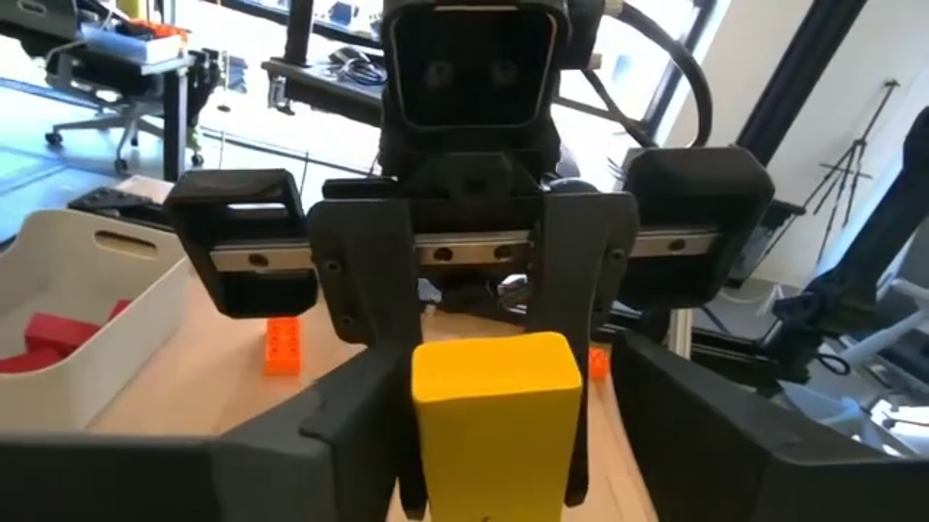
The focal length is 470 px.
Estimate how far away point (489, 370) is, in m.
0.082
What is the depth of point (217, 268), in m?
0.160
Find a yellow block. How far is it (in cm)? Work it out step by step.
Pixel: (497, 413)
Opposite edges: (418, 427), (576, 427)
Size in pixels = 576 − 418 = 158 px
Actual size ≈ 2.8 cm
Depth = focal length × actual size ÷ size in pixels = 470 × 2.8 ÷ 158 = 8.3 cm
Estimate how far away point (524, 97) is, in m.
0.152
